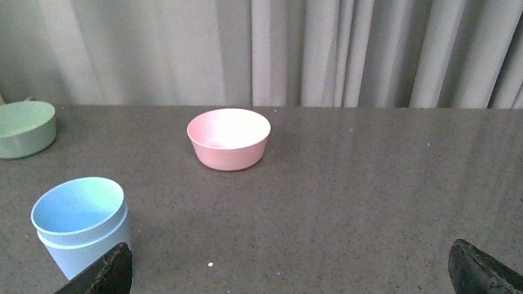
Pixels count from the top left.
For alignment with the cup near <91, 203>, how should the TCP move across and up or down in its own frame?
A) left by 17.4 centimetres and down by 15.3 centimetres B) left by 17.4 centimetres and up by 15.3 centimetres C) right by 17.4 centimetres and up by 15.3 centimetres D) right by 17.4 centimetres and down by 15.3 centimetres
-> A
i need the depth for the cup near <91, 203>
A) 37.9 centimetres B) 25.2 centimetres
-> A
